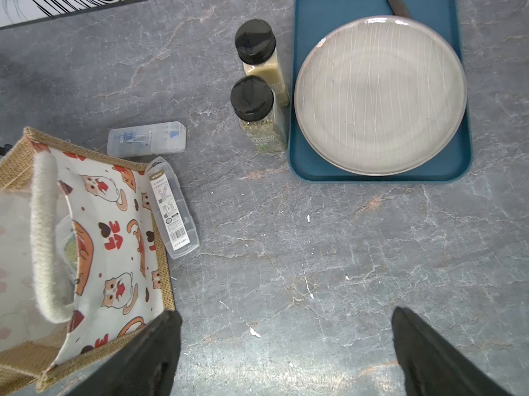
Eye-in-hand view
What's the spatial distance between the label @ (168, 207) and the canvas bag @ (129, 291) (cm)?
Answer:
11.2 centimetres.
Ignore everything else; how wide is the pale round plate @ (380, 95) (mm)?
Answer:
205 millimetres.
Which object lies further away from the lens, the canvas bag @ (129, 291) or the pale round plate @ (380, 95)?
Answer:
The pale round plate.
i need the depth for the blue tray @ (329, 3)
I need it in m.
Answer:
0.351 metres.
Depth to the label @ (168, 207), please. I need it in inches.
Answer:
13.0 inches.
